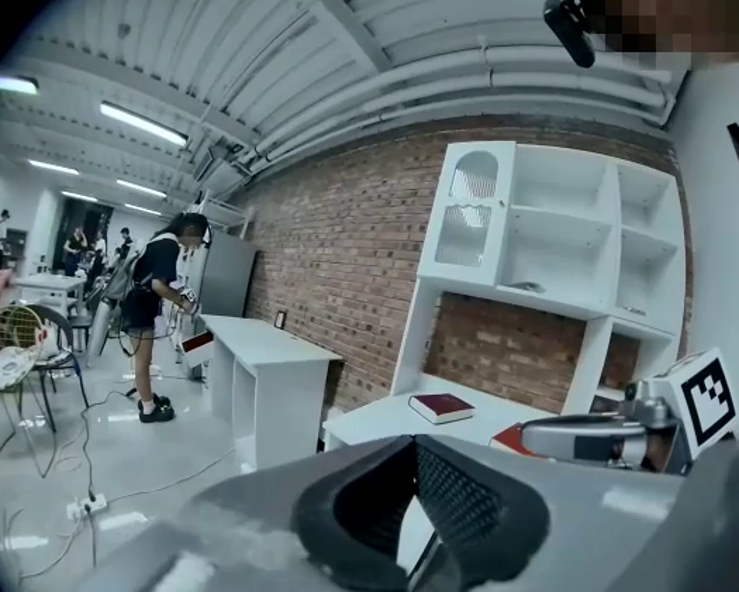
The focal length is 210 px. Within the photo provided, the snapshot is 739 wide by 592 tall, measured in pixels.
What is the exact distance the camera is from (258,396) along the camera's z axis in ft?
3.04

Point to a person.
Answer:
[154, 312]

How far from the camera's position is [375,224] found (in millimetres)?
1400

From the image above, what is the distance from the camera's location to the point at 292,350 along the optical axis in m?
1.26

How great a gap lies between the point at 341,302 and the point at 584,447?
1.42m

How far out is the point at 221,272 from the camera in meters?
1.99

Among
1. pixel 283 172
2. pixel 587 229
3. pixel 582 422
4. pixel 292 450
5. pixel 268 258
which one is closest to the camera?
pixel 582 422

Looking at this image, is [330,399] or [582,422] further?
[330,399]

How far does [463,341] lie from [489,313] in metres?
0.19

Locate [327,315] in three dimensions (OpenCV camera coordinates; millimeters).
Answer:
(-302, 132, 1519)

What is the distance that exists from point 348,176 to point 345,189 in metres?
0.12

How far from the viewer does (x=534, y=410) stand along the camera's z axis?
0.64 meters

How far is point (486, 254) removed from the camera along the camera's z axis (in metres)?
0.67

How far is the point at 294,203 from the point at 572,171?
215.5 cm

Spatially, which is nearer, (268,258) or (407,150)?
(407,150)

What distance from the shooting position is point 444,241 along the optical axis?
0.78m

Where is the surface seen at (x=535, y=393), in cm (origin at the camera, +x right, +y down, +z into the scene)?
(73.2, 42.5, 70.3)

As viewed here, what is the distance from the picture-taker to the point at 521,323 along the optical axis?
804 millimetres
